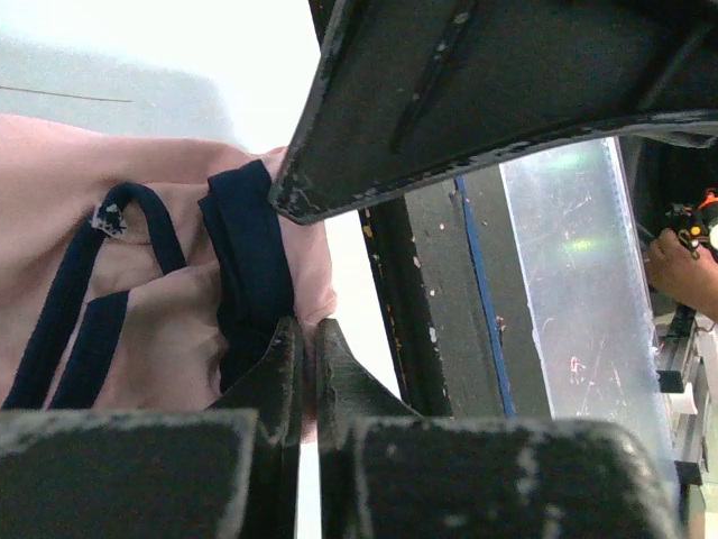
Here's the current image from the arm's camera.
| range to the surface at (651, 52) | 4 inches. |
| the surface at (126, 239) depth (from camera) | 5 inches. |
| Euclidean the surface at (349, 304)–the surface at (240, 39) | 4 inches. |
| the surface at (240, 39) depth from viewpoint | 7 inches. |
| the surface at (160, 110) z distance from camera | 6 inches. |
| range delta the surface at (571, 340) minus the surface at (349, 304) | 8 inches. |
